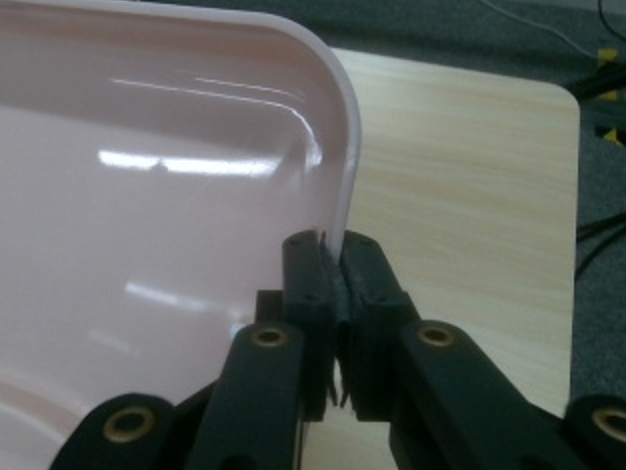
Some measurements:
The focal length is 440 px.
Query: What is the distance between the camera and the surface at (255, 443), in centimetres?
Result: 5 cm
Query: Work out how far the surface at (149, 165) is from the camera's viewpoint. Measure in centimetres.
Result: 17 cm
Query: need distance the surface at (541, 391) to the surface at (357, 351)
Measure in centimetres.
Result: 24 cm
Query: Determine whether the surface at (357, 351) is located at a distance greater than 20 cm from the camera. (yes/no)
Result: no
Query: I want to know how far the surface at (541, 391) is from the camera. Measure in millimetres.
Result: 266 mm
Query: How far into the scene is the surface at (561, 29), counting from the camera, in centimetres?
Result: 121 cm
